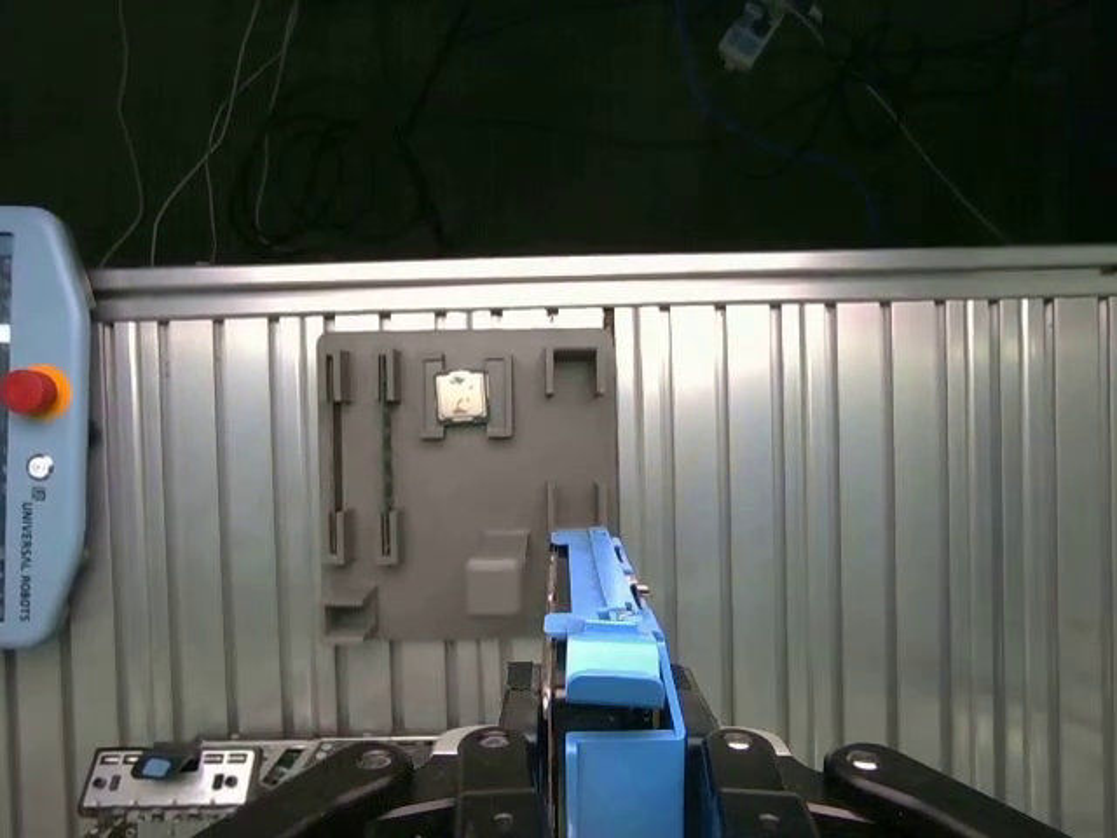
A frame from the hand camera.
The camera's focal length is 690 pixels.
Quick check: how far is the ribbed metal table @ column 838, row 526 from the chip @ column 458, row 398? 287 millimetres
What's farther from the viewpoint: the chip @ column 458, row 398 or the disk @ column 606, row 652? the chip
Across, is the grey fixture plate @ column 463, row 491 bigger than 400 millimetres? Reply YES or NO. NO
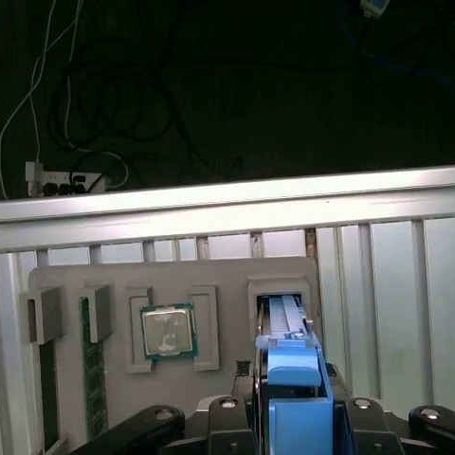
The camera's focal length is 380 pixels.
Quick check: how far is the grey holder tray @ column 220, row 273 from the disk @ column 295, row 373? 152 millimetres
What's farther from the viewpoint: the slatted aluminium table @ column 420, row 284 or the disk @ column 295, row 373? the slatted aluminium table
Across, is the processor chip @ column 167, row 332 bigger than 56 millimetres? Reply YES or NO. NO
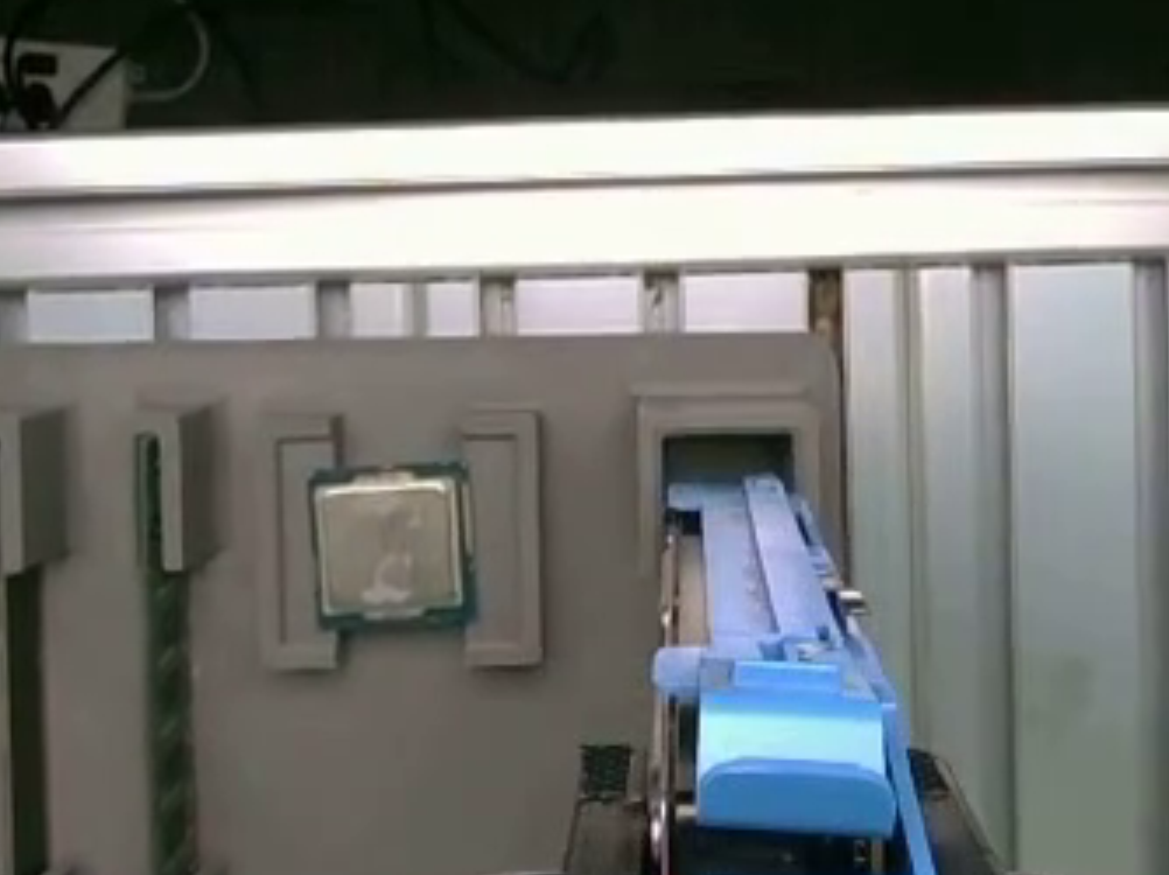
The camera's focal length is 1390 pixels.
Quick check: how far is the disk @ column 771, row 768 from the grey fixture plate @ column 579, row 428? 201 millimetres
What's farther from the viewpoint: the grey fixture plate @ column 579, row 428 or the disk @ column 771, row 768? the grey fixture plate
